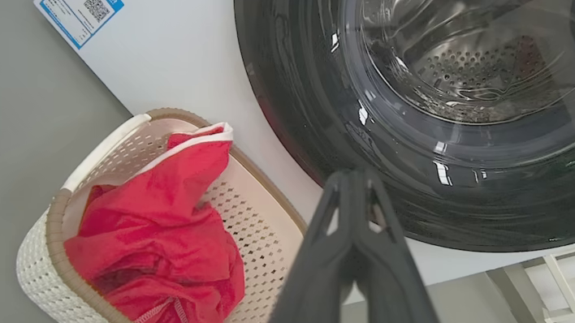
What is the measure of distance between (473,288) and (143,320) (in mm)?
1058

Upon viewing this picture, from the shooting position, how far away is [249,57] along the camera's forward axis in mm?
378

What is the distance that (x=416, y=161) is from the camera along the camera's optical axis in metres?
0.404

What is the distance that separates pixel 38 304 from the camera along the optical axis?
0.375m

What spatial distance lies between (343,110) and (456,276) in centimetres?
28.6

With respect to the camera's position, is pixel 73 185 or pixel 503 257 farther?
pixel 503 257

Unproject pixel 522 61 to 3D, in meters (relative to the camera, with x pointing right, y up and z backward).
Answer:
(0.220, 0.093, -0.334)

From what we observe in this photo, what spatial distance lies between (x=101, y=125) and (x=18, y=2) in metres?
0.166

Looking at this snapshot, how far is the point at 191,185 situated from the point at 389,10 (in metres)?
0.259

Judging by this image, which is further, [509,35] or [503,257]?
[503,257]

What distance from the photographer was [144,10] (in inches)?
16.85

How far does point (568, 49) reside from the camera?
1.011ft

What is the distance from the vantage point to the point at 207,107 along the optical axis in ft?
1.566

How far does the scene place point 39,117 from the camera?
469 millimetres

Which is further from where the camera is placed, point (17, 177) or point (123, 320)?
point (17, 177)

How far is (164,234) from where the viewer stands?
41.7 centimetres

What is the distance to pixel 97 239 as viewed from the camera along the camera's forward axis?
402mm

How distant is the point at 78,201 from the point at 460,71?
38.0cm

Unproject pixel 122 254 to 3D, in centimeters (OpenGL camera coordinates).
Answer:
(-14.3, -8.1, -39.6)

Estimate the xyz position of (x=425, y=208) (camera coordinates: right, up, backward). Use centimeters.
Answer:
(14.6, -5.1, -41.2)

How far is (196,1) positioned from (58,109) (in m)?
0.211
